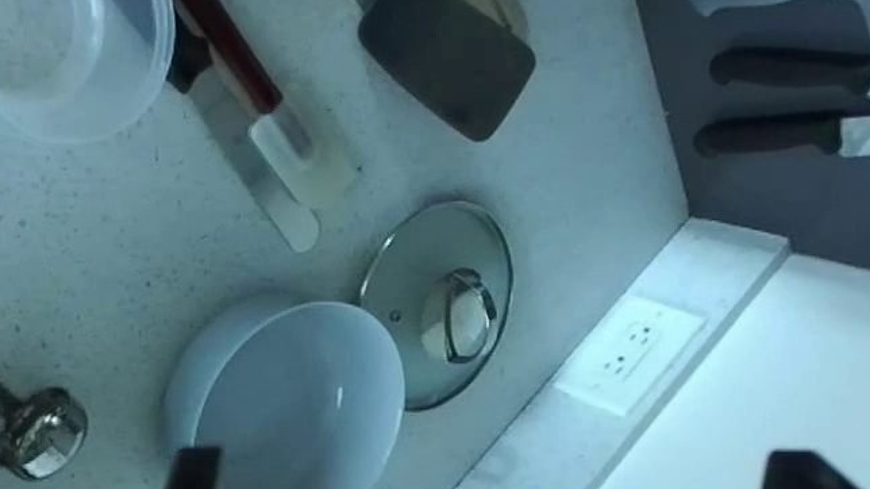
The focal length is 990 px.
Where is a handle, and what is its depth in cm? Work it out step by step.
Position in the image: (768, 134)
Edges: (696, 136), (840, 134)
Size in pixels = sqrt((840 - 696)**2 + (136 - 134)**2) = 144 px
Real size ~ 12.6 cm
Depth = focal length * real size / size in pixels = 990 * 12.6 / 144 = 86.6 cm
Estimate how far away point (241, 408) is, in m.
0.70
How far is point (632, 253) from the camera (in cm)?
94.5
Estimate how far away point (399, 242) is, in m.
0.74
